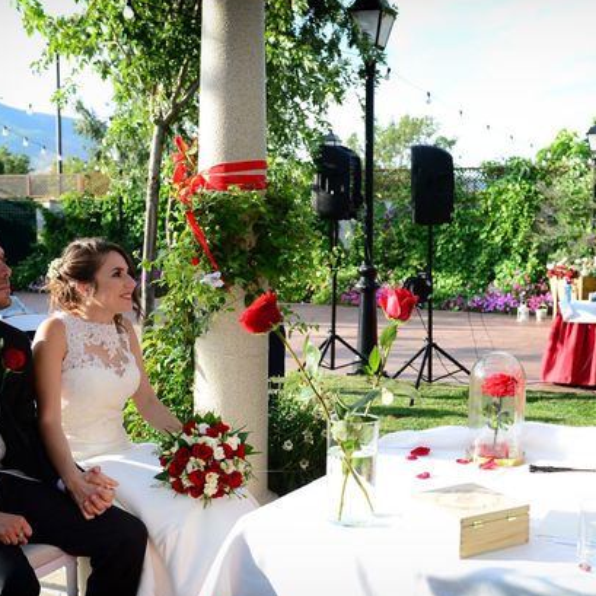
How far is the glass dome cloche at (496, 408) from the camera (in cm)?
240.4
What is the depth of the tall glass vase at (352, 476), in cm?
194.5
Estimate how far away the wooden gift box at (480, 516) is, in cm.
177.3
